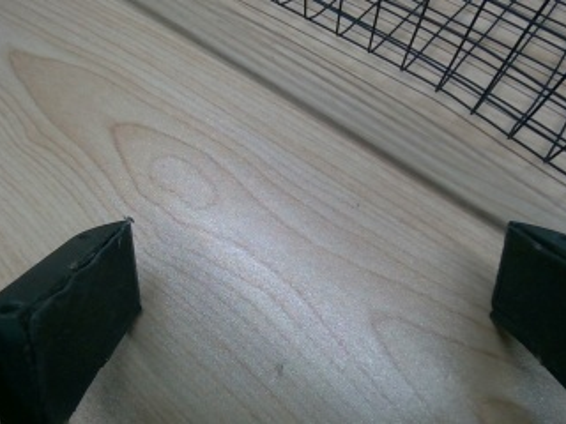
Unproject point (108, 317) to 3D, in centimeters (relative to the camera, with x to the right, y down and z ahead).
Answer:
(-3.2, 2.0, 7.1)

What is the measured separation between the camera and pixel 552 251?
0.070 metres

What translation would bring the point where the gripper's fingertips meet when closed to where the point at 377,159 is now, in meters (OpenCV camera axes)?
(0.020, -0.022, 0.005)

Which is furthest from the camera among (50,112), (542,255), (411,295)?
(50,112)

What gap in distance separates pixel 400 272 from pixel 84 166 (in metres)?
0.097

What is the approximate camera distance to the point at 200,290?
0.099 meters

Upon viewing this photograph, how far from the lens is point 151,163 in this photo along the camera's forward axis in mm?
117

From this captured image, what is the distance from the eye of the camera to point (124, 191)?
4.43 inches

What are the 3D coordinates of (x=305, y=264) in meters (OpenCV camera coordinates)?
(0.006, 0.014, 0.102)

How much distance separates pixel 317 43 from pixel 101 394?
12.9 centimetres

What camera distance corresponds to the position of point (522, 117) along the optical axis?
124 mm

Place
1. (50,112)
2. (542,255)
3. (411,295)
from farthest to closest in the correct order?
(50,112)
(411,295)
(542,255)

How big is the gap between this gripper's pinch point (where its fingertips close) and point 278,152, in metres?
0.027

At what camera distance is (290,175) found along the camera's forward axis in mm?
115

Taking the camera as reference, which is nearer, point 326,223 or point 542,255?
point 542,255

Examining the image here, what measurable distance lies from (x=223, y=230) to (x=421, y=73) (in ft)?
0.291

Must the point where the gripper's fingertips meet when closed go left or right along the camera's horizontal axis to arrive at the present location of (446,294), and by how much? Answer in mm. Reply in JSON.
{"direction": "right", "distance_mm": 33}

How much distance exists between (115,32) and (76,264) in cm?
11.5

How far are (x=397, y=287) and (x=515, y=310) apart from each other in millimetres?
27

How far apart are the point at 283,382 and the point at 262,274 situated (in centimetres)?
2.7

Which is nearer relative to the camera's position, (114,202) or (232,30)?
(114,202)

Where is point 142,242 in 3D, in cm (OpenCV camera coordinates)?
(-3.8, 0.8, 10.5)

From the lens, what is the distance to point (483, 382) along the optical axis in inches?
3.47

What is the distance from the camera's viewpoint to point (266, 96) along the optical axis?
12.9cm

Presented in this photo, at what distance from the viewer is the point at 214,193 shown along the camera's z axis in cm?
11.2

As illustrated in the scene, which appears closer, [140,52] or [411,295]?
[411,295]

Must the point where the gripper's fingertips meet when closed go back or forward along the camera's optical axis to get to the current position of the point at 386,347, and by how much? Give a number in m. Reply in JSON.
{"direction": "back", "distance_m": 0.021}
